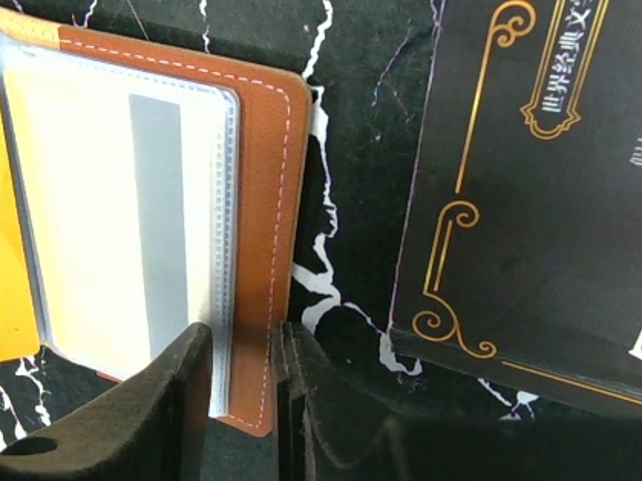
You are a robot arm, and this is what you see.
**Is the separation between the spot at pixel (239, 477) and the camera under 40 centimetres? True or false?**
True

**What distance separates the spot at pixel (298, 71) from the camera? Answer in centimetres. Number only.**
11.9

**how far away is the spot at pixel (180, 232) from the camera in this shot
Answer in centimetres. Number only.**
13.8

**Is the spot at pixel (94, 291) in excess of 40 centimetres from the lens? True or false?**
False

